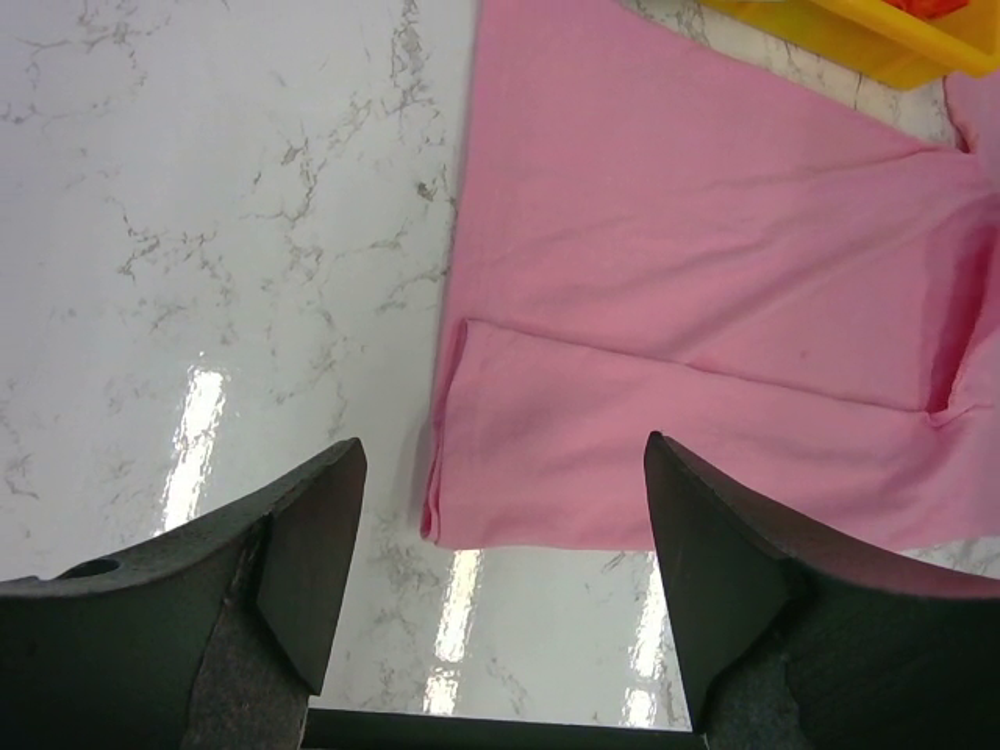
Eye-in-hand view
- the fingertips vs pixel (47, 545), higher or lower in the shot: higher
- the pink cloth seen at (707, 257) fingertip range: 303mm
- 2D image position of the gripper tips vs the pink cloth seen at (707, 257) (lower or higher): lower
